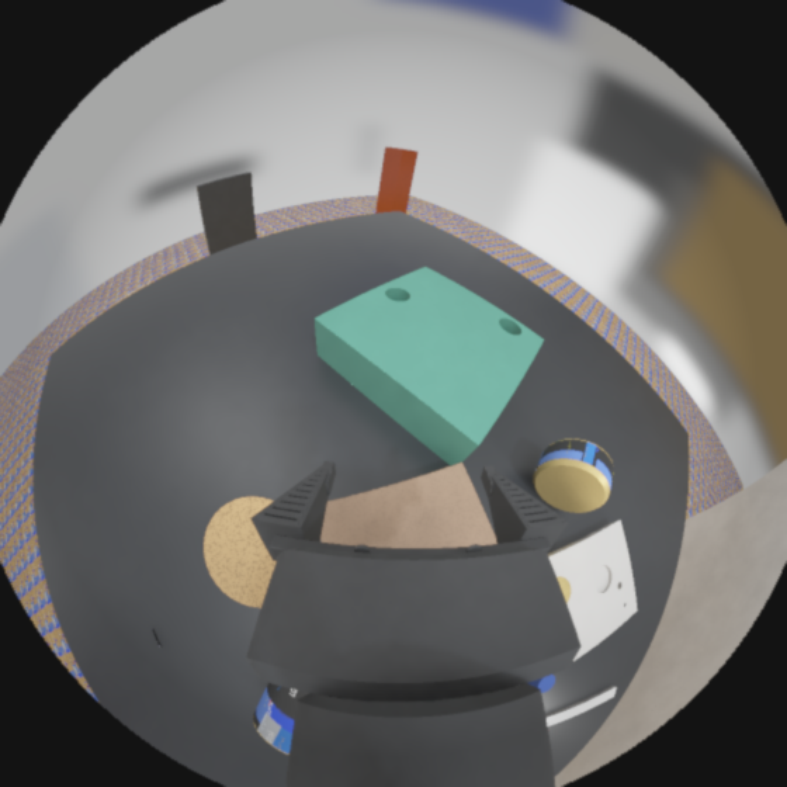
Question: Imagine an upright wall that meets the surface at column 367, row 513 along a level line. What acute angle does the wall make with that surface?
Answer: about 90°

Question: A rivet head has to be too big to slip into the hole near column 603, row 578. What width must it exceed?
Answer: about 3 centimeters

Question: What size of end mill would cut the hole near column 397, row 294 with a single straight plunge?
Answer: about 3 centimeters

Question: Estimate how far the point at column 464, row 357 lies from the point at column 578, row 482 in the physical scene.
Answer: about 17 centimeters

